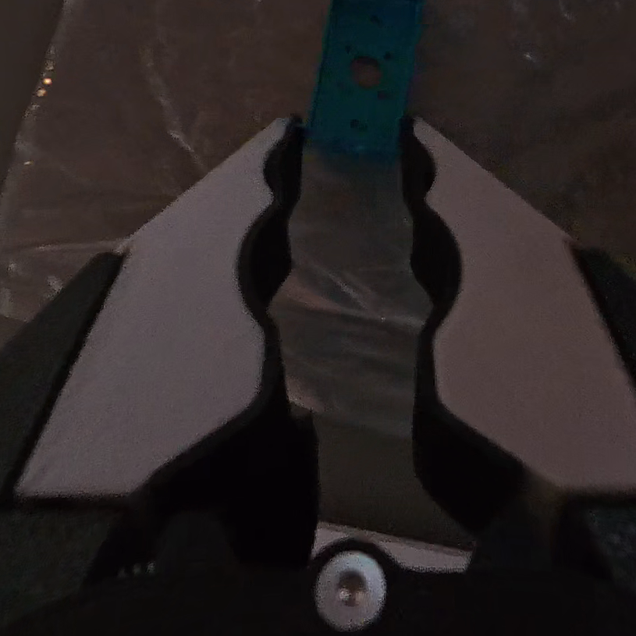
Straight-line distance, the small blue perforated metal bracket at x=369, y=55 to pixel x=570, y=545: 11 cm.
The distance between the camera and the small blue perforated metal bracket at x=369, y=55 comes out to 14 cm.
Seen from the camera, pixel x=546, y=489 lies at a depth of 7 cm.
